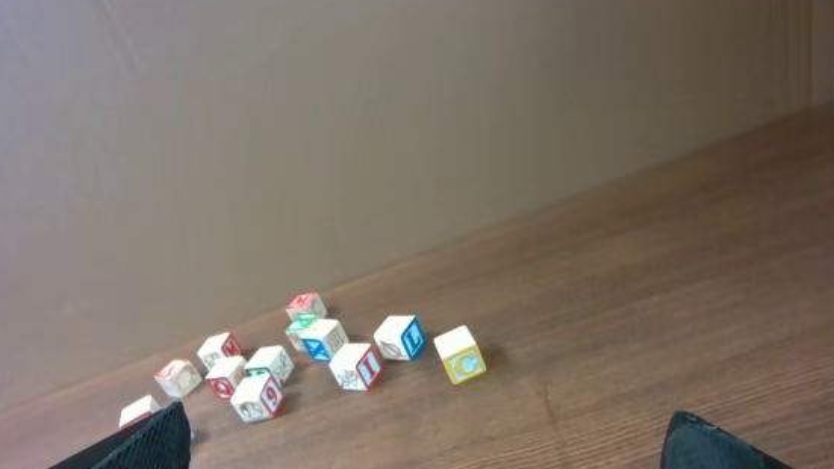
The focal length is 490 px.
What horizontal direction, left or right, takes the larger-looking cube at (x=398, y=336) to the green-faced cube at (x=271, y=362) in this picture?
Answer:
left
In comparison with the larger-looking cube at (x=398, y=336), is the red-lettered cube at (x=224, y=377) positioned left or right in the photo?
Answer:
left
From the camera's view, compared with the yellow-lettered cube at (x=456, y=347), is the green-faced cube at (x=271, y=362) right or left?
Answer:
left
